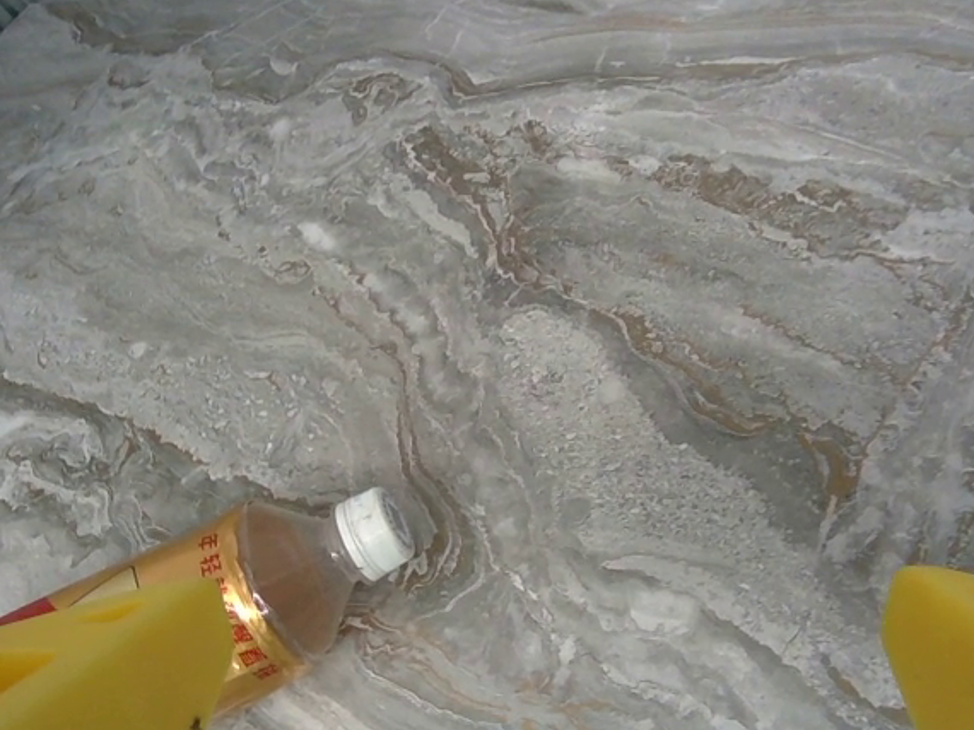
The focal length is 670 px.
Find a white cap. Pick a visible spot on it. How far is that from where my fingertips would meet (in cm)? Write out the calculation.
Where the fingertips would meet: pixel (556, 605), depth ≈ 9.3 cm
White cap: pixel (373, 530), depth ≈ 23.1 cm
Ahead = object depth − fingertip depth = 23.1 − 9.3 = 13.8 cm
Right of the fingertips ≈ -6.2 cm
Down from the fingertips ≈ 2.6 cm
Total distance = √(ahead² + right² + down²) = √(13.8² + (-6.2)² + 2.6²) = 15.4 cm
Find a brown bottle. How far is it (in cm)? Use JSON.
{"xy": [286, 566], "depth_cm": 22.5}
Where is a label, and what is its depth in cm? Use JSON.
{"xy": [207, 553], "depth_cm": 21.7}
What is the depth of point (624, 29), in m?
0.417
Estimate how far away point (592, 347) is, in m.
0.303
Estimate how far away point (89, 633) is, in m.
0.074
